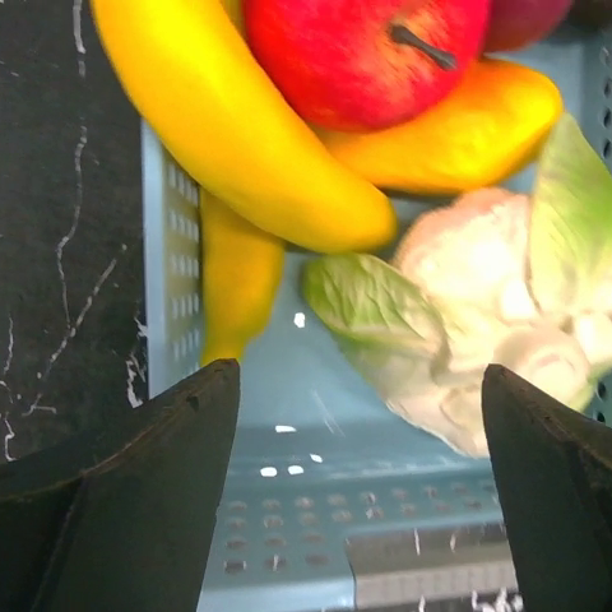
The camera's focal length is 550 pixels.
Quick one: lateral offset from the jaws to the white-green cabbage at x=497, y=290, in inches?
Right by 2.0 inches

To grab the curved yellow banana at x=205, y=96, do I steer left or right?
Left

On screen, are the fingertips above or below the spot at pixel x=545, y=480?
Above

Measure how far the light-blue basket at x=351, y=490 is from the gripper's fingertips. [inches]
Around 4.7 inches

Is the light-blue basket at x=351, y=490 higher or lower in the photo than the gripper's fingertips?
Lower

